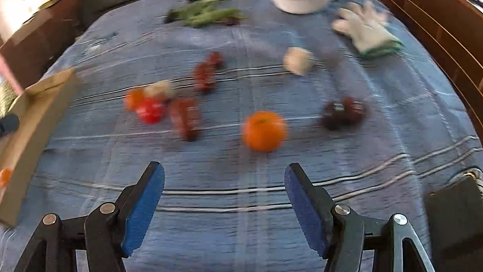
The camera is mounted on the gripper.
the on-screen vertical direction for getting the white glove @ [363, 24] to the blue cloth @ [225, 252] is down
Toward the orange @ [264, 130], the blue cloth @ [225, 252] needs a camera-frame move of 3.1 cm right, 8.5 cm up and 4.1 cm forward.
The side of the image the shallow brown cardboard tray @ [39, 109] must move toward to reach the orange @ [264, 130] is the right.
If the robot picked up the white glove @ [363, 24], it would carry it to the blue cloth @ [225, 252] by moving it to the left in the frame.
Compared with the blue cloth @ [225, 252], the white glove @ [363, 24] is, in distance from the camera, farther.
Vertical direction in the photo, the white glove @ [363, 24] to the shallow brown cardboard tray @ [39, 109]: down.
